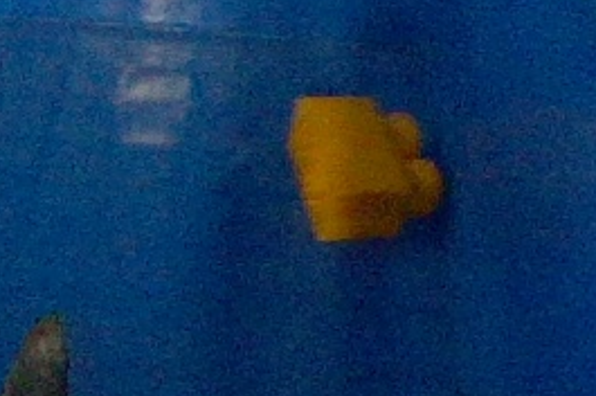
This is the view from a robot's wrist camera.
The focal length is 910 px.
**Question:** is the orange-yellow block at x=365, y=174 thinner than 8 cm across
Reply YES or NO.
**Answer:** YES

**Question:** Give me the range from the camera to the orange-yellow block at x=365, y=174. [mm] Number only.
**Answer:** 398

